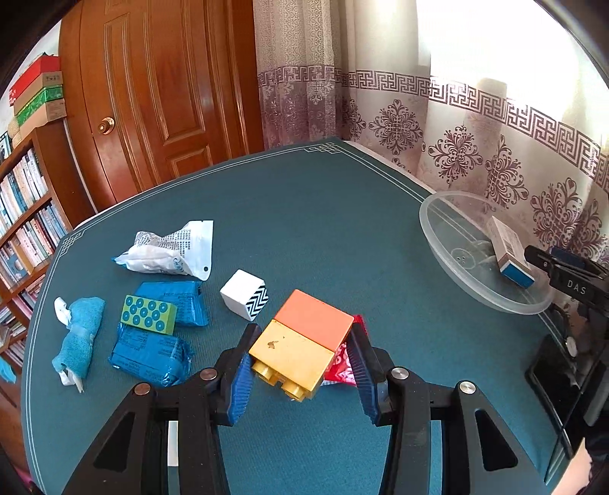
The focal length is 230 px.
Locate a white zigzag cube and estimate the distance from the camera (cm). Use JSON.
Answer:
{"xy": [244, 294], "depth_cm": 19.5}

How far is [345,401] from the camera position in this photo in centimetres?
15.8

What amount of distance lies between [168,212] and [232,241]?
0.17 m

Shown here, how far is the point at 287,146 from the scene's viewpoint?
51.4cm

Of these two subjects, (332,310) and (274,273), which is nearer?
(332,310)

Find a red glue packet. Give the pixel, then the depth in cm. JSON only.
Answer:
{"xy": [341, 366], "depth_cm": 15.4}

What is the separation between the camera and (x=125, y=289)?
0.776 ft

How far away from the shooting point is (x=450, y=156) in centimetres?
32.8

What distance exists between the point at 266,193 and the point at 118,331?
0.29 metres

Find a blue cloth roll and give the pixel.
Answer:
[78, 339]

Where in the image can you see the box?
[510,257]

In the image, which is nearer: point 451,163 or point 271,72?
point 451,163

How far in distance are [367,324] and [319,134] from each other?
53.0cm

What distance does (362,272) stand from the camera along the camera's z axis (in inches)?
9.68

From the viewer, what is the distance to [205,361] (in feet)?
0.60

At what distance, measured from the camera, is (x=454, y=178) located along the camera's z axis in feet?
1.25

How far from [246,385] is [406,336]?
15.7 centimetres

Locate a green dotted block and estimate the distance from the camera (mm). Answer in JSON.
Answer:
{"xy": [149, 315], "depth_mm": 177}

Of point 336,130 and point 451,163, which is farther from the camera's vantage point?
point 336,130

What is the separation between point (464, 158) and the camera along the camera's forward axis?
1.146ft

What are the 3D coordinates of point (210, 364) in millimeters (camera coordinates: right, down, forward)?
(-84, 84, 180)

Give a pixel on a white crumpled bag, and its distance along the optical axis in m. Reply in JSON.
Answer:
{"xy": [171, 251], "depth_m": 0.221}

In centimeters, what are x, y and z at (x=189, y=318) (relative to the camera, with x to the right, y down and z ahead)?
(-10.8, 4.7, 19.4)
